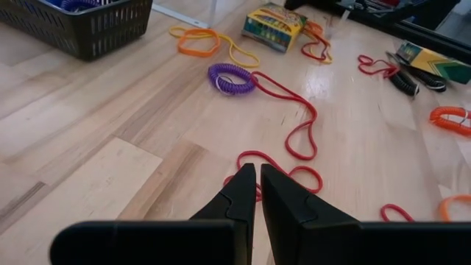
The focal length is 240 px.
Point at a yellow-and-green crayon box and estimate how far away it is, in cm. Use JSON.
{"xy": [274, 26], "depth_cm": 33.4}
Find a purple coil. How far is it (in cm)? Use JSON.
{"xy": [231, 88], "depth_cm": 24.3}
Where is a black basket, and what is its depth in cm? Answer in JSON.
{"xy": [89, 32], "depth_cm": 20.6}
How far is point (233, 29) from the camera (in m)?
0.360
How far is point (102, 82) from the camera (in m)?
0.217
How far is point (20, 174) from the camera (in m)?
0.145
